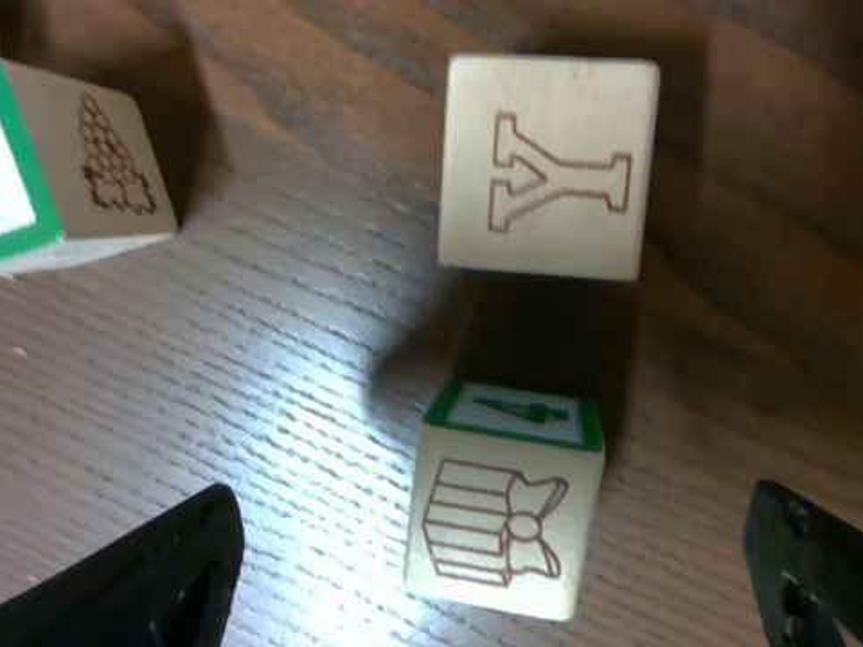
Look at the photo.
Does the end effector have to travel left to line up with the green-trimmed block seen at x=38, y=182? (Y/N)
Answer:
Y
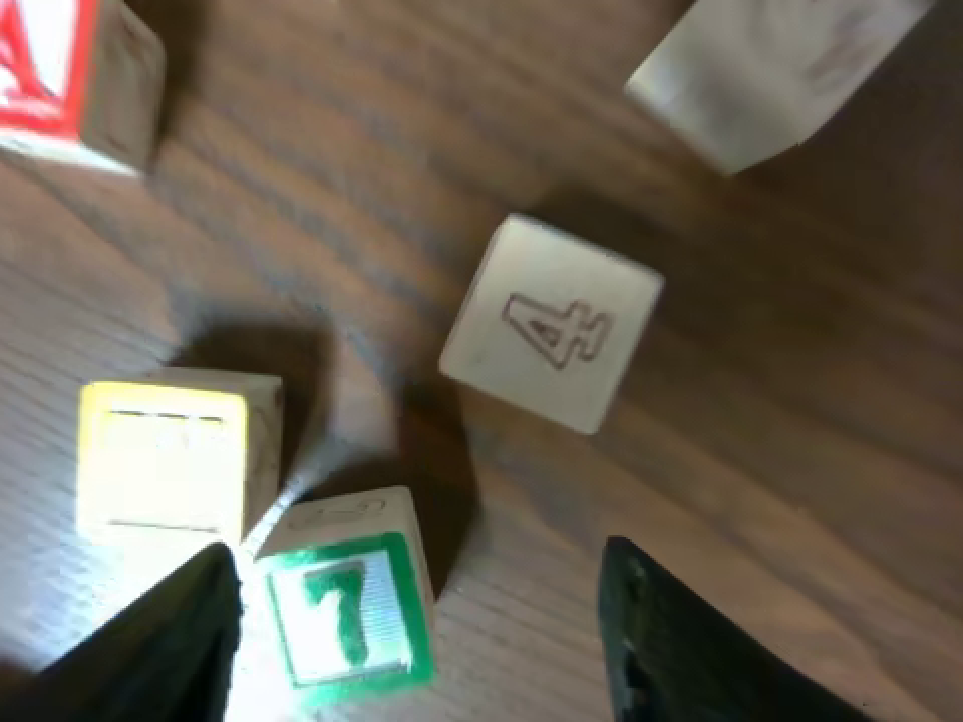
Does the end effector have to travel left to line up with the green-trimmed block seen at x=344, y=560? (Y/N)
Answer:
Y
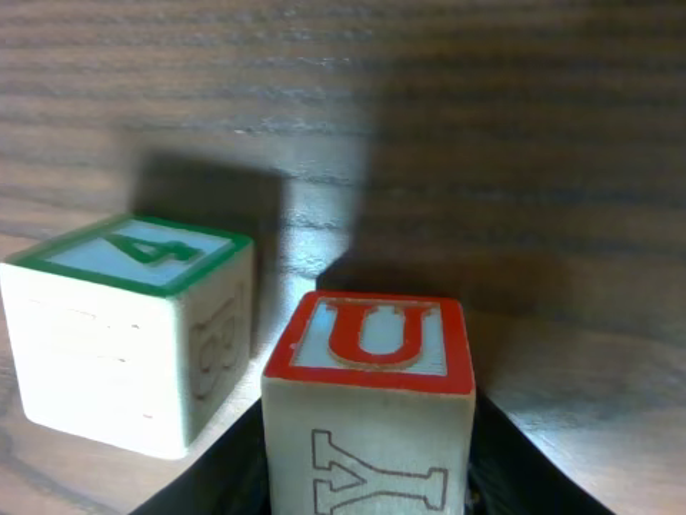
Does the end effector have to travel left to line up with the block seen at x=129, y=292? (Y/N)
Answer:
Y
